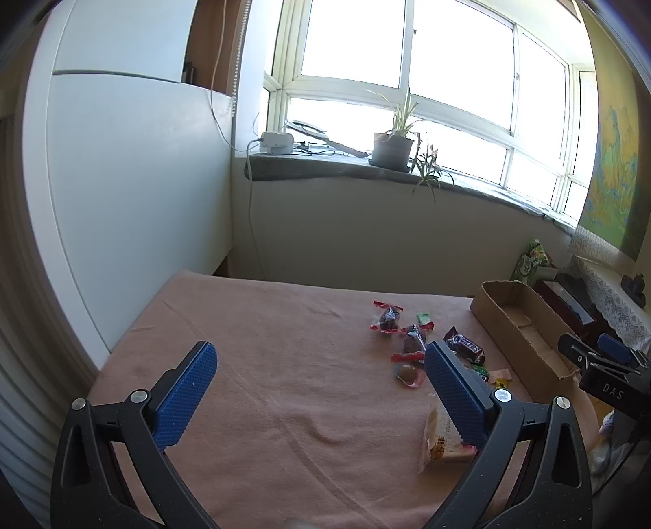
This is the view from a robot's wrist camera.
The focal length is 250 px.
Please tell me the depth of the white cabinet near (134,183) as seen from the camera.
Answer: 11.9 inches
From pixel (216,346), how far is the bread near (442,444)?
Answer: 12.2 inches
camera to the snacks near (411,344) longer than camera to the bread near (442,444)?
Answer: yes
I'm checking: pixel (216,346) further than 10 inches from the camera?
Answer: yes
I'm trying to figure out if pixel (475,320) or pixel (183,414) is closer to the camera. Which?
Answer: pixel (183,414)
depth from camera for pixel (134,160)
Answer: 11.2 inches
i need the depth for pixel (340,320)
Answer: 15.7 inches
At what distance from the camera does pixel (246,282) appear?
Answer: 18.1 inches
